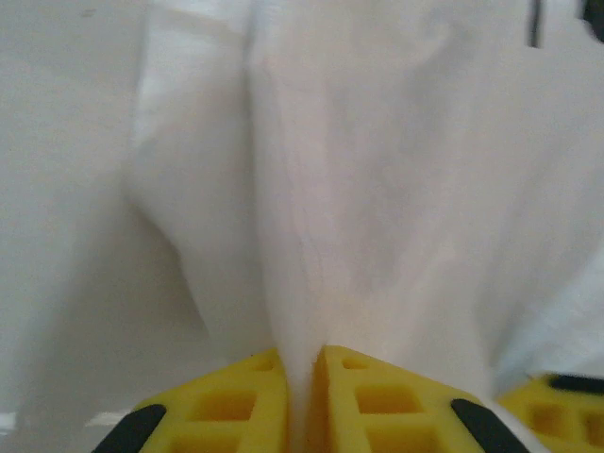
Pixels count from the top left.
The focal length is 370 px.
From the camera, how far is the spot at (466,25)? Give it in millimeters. ~174 mm
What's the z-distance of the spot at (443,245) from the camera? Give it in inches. ~6.8 in
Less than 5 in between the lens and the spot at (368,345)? nope
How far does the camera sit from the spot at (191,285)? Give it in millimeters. ~125 mm
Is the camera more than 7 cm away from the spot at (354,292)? yep
